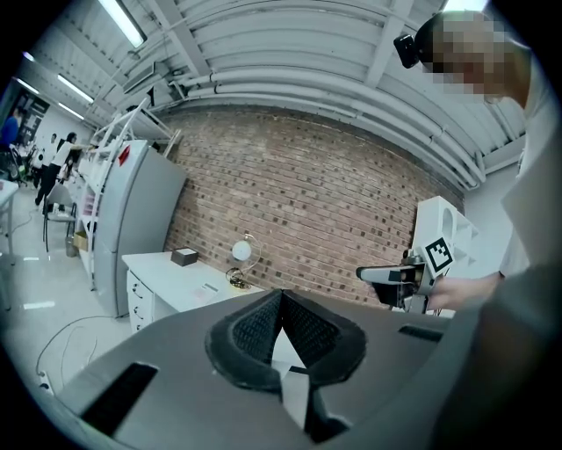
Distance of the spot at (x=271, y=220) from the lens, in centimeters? About 108.2 cm.
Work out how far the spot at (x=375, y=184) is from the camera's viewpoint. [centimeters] Roughly 105.8 cm from the viewpoint.
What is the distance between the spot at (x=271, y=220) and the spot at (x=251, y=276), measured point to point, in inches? Roughly 19.7 in in a straight line.
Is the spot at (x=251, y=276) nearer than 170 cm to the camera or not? yes
